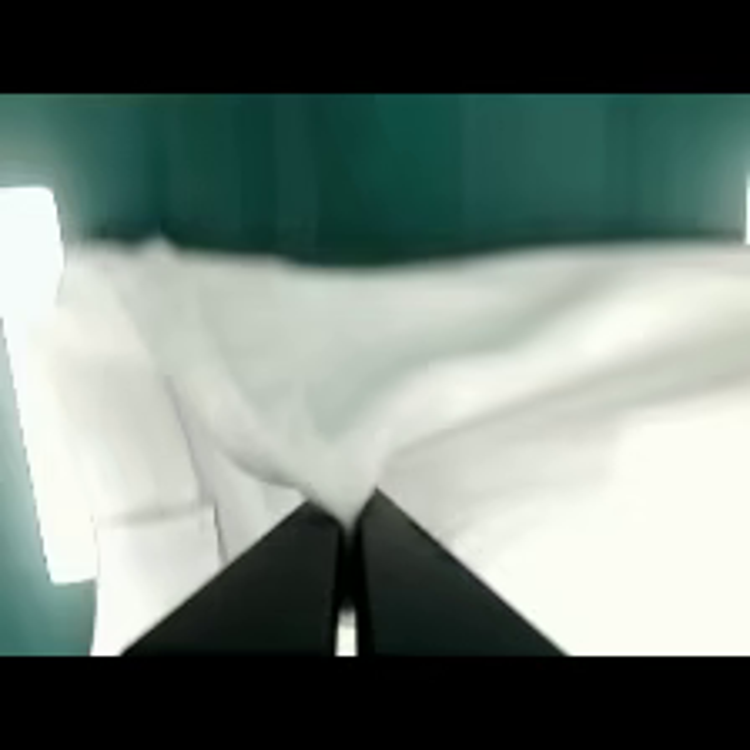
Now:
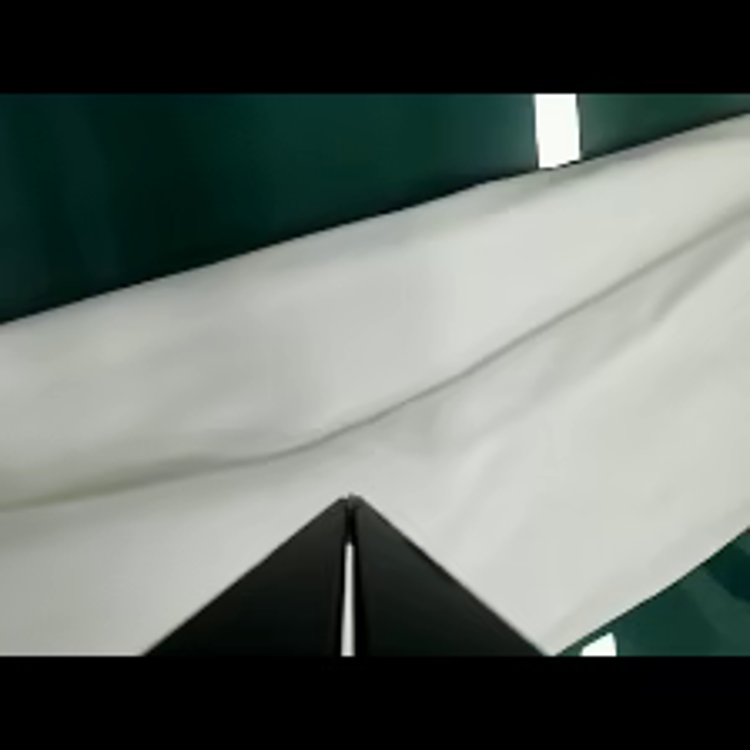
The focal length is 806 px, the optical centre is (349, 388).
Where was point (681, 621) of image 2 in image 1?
out of view
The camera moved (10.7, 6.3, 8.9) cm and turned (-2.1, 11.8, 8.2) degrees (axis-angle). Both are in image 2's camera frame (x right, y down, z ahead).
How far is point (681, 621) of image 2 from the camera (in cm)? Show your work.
Match in image 1: out of view, so can't triangulate
Depth ≈ 39.9 cm
